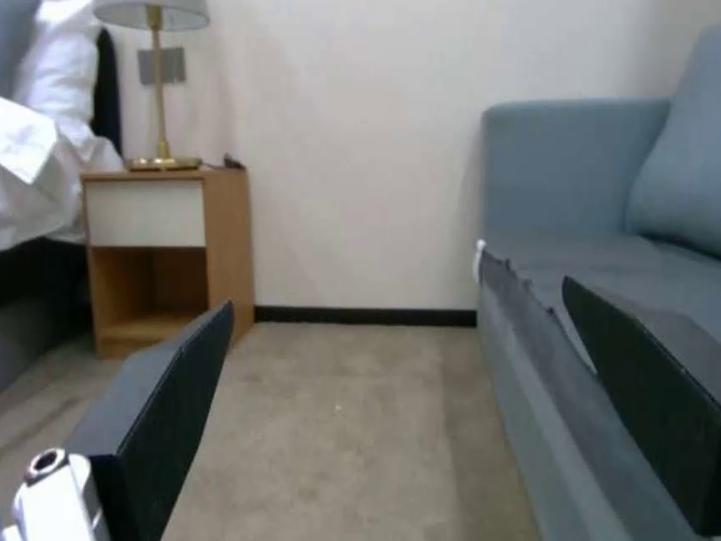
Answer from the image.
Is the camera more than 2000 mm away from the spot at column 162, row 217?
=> No
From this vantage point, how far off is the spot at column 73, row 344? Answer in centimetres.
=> 138 cm
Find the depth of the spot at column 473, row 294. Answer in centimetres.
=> 147 cm
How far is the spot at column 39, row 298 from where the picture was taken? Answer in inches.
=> 51 in
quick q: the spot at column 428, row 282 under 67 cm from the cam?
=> No
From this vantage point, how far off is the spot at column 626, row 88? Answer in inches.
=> 51 in
